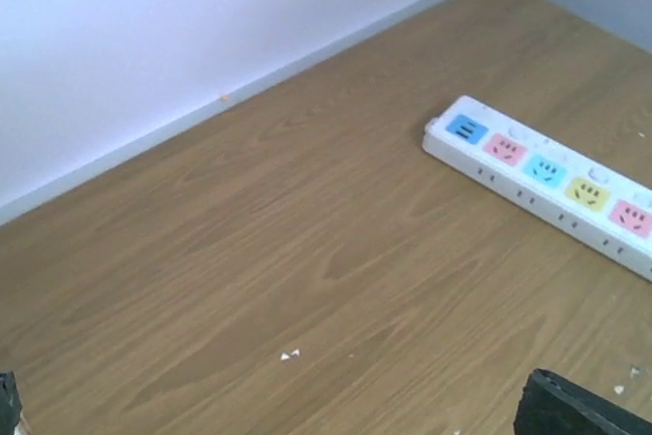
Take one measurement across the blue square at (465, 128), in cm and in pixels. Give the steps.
True size ~ 3.3 cm
Opposite edges: (452, 121), (482, 137)
Size in the image = sqrt((482 - 452)**2 + (137 - 121)**2) = 34 px
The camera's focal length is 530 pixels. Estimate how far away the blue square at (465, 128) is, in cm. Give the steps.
Depth = focal length * true size / size in the image = 530 * 3.3 / 34 = 51.4 cm
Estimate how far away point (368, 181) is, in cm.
53.2
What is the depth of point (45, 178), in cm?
51.1
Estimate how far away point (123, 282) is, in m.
0.455
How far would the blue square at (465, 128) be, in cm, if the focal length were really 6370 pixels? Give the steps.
Depth = focal length * true size / size in the image = 6370 * 3.3 / 34 = 618.3 cm
